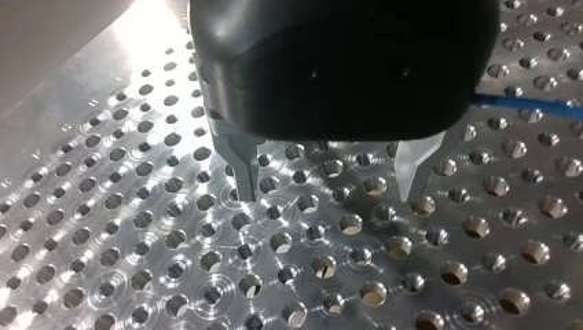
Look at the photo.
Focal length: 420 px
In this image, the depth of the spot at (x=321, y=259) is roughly 159 mm.
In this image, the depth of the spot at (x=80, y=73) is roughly 254 mm.
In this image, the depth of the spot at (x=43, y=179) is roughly 209 mm.
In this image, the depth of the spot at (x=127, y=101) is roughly 231 mm.
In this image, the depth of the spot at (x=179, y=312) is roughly 157 mm.
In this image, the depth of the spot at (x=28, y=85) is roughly 258 mm.
